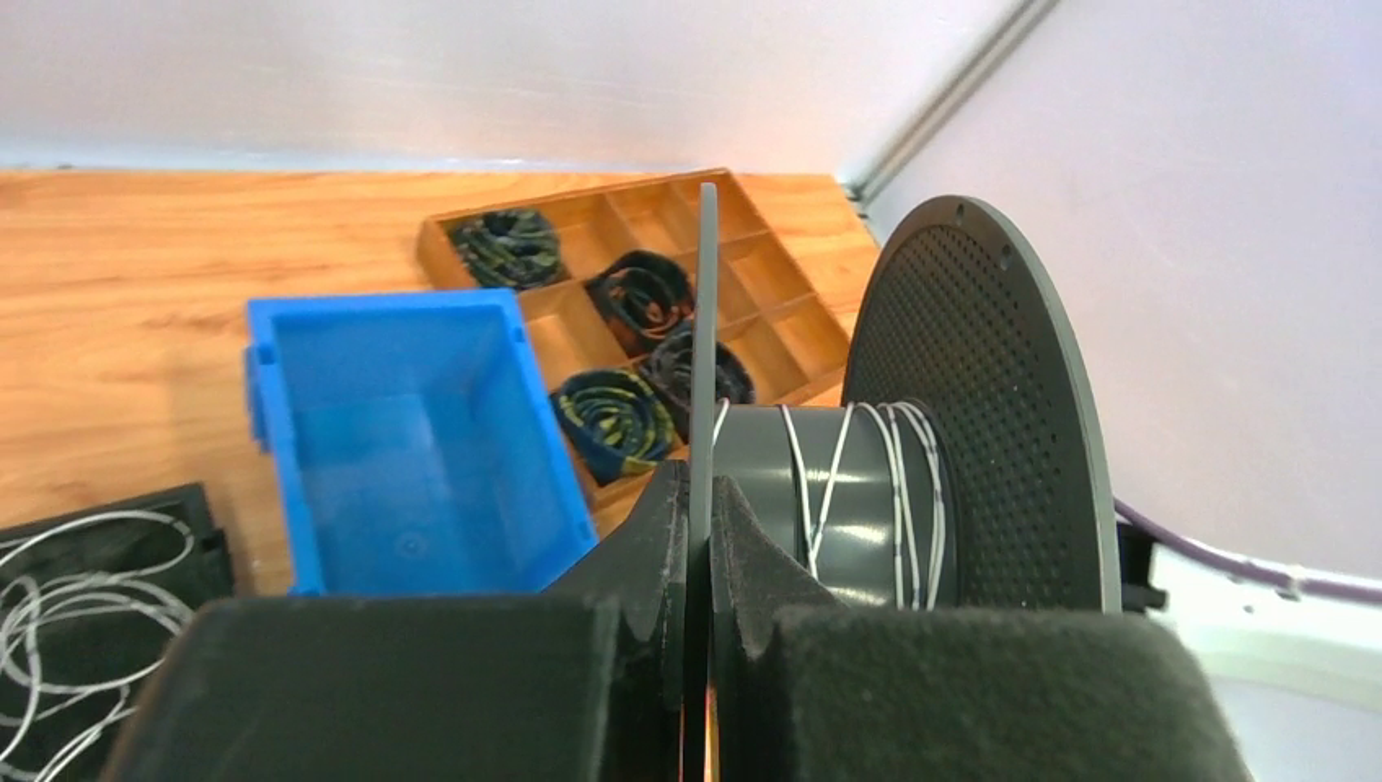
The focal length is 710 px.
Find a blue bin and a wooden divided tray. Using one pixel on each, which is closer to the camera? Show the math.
Blue bin: at (400, 411), depth ≈ 50.4 cm
Wooden divided tray: at (779, 329), depth ≈ 73.7 cm
Comparison: 50.4 < 73.7
Closer: blue bin
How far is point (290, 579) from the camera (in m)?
0.423
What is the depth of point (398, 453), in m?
0.489
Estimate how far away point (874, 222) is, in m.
1.009
